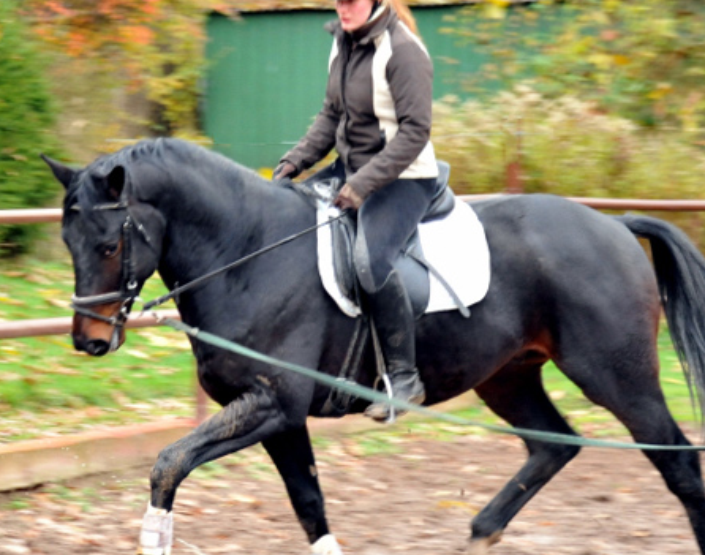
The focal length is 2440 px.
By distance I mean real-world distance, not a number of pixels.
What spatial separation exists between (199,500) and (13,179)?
7.76 meters

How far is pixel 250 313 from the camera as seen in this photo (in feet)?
31.0

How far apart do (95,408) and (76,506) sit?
256 centimetres

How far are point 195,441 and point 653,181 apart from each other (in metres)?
12.3

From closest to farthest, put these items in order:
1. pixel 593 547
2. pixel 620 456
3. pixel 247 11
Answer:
pixel 593 547
pixel 620 456
pixel 247 11

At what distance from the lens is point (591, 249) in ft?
34.1

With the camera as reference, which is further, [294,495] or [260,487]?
[260,487]

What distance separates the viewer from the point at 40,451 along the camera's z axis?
496 inches

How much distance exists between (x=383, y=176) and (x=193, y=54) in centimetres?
2304

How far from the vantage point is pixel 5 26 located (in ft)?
68.6

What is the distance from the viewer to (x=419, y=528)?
40.5 feet

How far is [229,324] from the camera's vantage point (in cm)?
940

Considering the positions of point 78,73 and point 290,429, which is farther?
point 78,73

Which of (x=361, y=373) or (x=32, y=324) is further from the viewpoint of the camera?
(x=32, y=324)

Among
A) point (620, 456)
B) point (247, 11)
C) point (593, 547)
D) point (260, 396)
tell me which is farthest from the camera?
point (247, 11)

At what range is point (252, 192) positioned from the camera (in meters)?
9.73

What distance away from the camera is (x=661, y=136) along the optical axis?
23.2 metres

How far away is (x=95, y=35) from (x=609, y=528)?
12.4 metres

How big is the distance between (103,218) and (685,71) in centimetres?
1670

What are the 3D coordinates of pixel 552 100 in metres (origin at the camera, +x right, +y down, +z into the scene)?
(2.12, -1.88, 25.86)

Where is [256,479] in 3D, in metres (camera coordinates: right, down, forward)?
(-0.54, 1.15, 13.85)

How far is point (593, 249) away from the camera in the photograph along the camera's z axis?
10403 mm

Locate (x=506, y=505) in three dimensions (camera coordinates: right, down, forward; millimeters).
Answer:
(674, 996, 10666)
